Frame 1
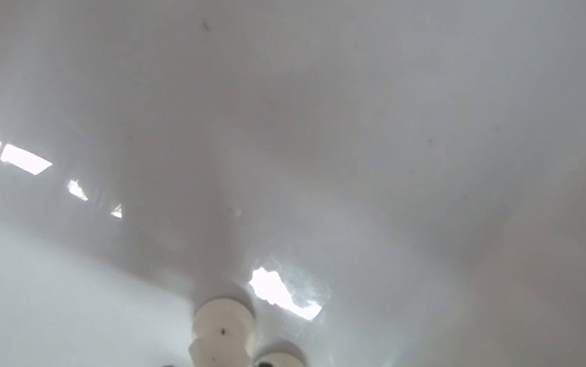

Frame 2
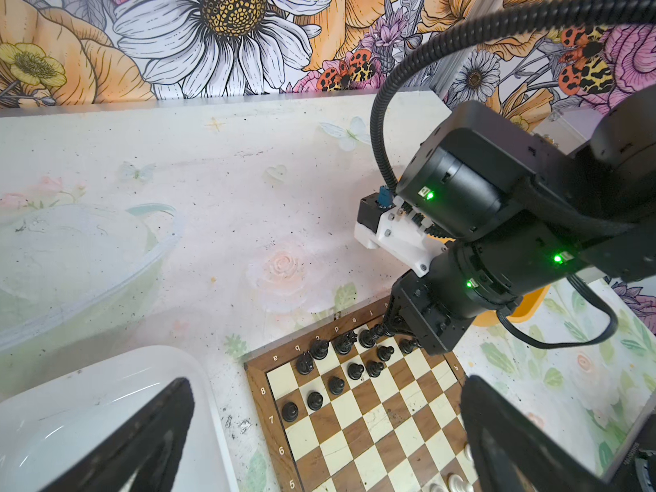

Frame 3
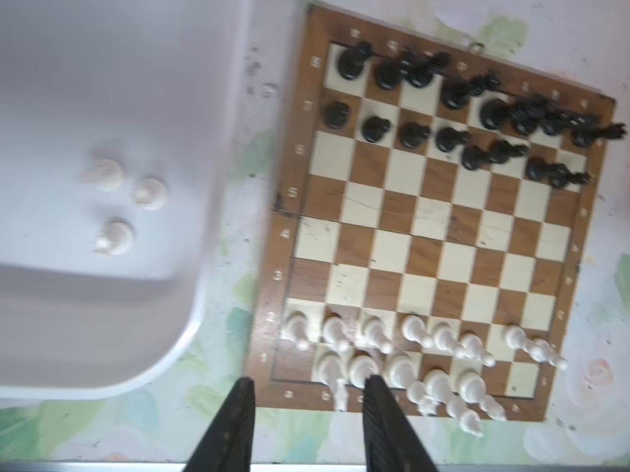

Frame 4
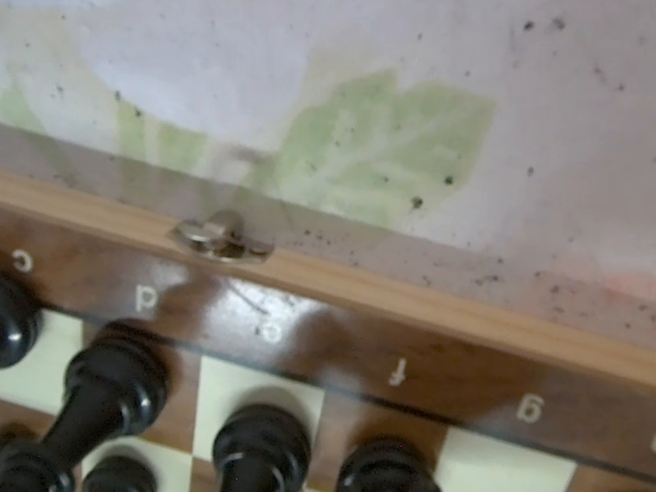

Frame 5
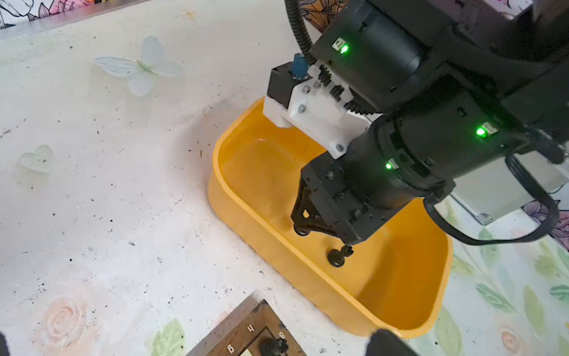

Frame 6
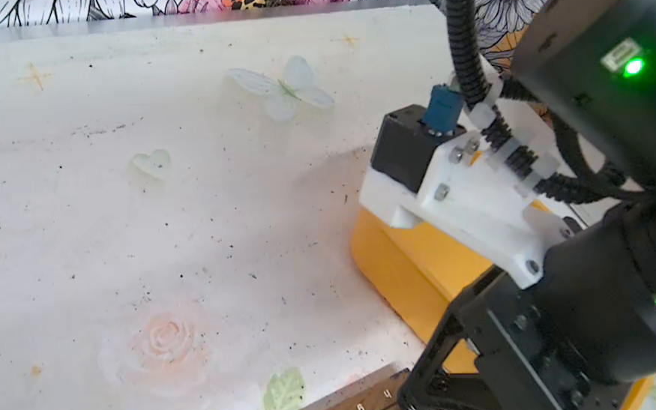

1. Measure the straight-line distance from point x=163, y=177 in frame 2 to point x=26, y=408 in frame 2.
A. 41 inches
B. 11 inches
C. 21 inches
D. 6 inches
B
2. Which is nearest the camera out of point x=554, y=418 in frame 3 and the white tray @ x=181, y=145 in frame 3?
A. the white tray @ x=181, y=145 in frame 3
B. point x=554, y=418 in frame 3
A
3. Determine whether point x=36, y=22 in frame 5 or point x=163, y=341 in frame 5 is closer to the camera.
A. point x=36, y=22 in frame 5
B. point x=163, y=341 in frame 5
B
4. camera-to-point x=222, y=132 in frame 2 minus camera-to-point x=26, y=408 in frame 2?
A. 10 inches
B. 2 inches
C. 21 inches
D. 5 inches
A
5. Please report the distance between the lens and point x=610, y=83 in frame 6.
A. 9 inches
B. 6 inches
B
